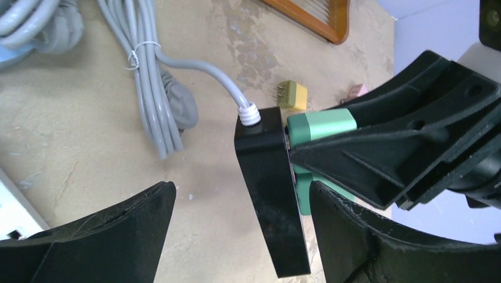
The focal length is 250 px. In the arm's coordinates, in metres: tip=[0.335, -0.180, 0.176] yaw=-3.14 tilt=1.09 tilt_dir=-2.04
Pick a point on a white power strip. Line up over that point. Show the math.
White power strip: at (21, 222)
Where the gripper would land: (146, 176)
Offset right in the image ≈ -0.096 m
Offset up in the image ≈ -0.029 m
Image right, in the arm's axes = (cos(yaw), sin(yaw)) = (cos(-3.14), sin(-3.14)) = (-1.000, -0.002)
Image up, in the arm's axes = (-sin(yaw), cos(yaw)) = (0.002, -1.000)
Move = offset right × image right + offset up × image up = -0.096 × (-1.000, -0.002) + (-0.029) × (0.002, -1.000) = (0.096, 0.029) m
Target = tip + move = (0.335, -0.180) + (0.096, 0.029) = (0.431, -0.151) m
Distance to move = √(0.096² + 0.029²) = 0.100 m
Lined up before the move (within 0.02 m)? 0.100 ≥ 0.02, so no
